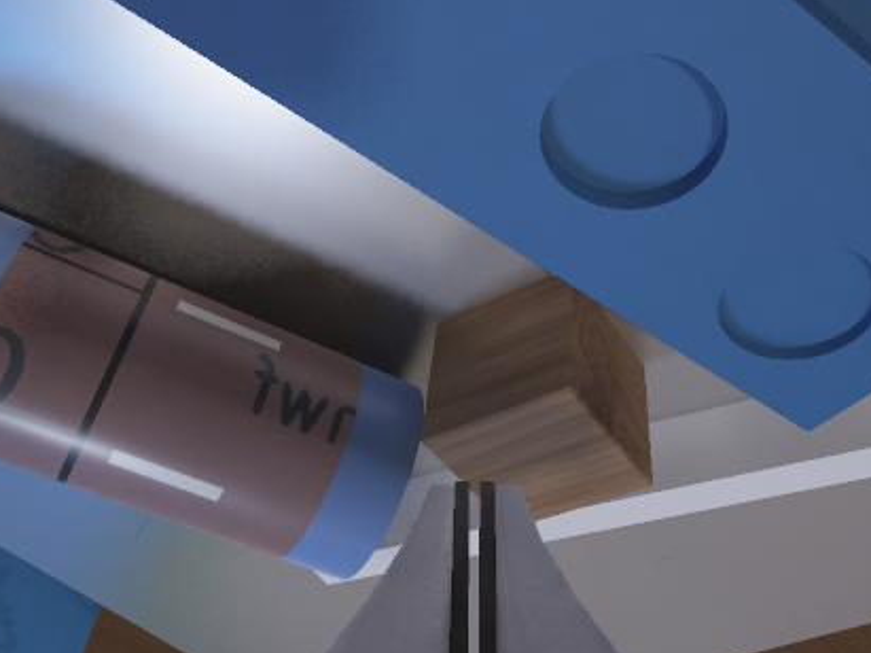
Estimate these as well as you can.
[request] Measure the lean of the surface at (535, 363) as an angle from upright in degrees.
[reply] 0
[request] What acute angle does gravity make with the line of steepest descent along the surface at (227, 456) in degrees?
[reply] 53
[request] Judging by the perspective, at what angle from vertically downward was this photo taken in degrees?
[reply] 45
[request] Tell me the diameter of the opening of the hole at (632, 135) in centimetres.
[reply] 3.0
